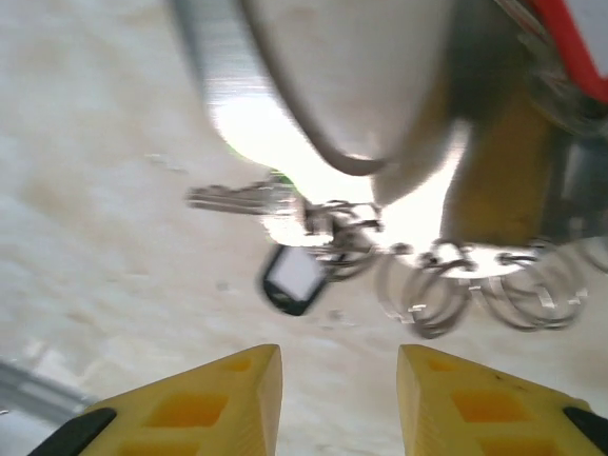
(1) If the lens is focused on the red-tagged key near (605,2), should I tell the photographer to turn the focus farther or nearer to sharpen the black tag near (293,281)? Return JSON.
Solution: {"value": "farther"}
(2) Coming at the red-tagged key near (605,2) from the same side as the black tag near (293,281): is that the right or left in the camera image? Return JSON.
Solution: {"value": "left"}
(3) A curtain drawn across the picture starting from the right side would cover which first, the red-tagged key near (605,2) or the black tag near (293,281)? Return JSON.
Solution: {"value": "the red-tagged key"}
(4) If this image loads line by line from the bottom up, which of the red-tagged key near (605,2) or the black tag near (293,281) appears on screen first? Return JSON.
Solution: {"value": "the black tag"}
